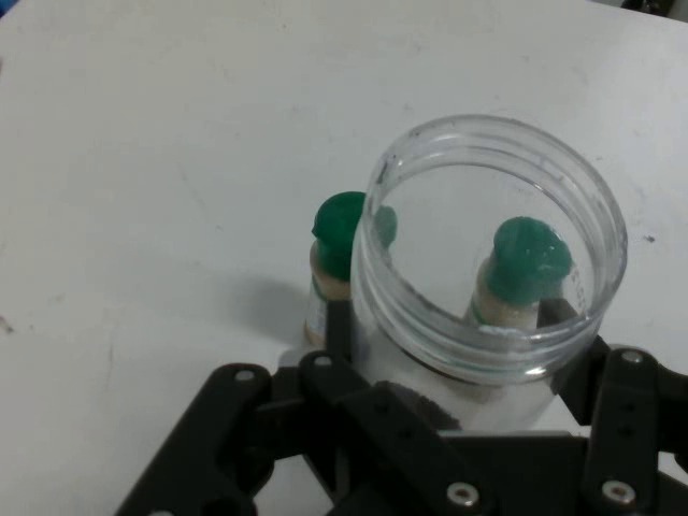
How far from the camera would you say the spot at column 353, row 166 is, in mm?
452 millimeters
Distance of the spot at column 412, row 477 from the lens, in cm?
9.8 centimeters
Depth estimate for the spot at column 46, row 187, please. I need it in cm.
41.4 centimeters
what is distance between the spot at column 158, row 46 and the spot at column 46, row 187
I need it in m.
0.164 meters
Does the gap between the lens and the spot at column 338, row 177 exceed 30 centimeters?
Yes
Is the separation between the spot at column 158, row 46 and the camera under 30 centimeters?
No
